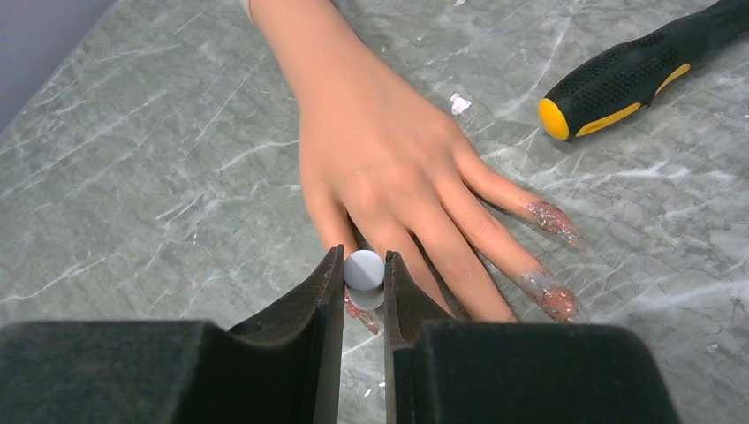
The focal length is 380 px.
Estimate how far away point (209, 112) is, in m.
0.270
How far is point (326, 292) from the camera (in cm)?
9.8
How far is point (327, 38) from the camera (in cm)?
20.0
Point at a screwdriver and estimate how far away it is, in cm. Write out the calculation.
Location: (612, 86)
Endpoints: (634, 40), (659, 92)
Apparent size = √((659 - 634)² + (92 - 40)²) = 58 px
True size ≈ 2.4 cm
Distance = focal length × true size / apparent size = 380 × 2.4 / 58 = 15.7 cm
